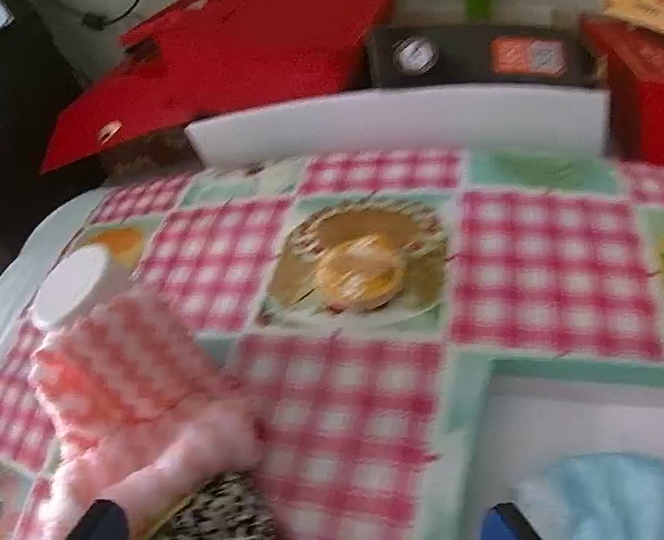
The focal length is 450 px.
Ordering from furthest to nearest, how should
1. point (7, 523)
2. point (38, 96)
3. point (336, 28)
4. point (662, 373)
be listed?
point (38, 96)
point (336, 28)
point (7, 523)
point (662, 373)

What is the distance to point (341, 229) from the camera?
30.9 cm

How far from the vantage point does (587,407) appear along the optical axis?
0.178m

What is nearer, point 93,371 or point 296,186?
point 93,371

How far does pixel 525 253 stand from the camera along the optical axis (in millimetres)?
254

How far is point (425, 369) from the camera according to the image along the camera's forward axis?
0.220m

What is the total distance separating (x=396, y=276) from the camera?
9.78 inches

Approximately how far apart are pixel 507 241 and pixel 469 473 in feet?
0.485

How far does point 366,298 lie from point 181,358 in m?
0.102

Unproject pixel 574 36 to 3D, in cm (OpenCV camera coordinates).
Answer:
(20.4, -21.2, 30.7)

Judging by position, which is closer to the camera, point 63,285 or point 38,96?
point 63,285

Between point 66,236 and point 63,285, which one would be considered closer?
point 63,285

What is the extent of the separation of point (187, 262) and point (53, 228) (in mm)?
262

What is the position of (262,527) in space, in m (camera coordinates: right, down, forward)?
(-0.029, 0.106, 0.162)

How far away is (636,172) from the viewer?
279 millimetres

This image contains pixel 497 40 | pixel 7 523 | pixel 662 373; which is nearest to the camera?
pixel 662 373

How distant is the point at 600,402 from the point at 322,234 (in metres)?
0.205

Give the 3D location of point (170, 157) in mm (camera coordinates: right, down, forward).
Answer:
(-243, -184, 655)

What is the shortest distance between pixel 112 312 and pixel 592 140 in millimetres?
381

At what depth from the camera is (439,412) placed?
20.2cm

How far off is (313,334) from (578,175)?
22.3 centimetres

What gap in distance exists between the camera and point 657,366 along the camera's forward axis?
16.1cm

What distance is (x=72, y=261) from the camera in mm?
200
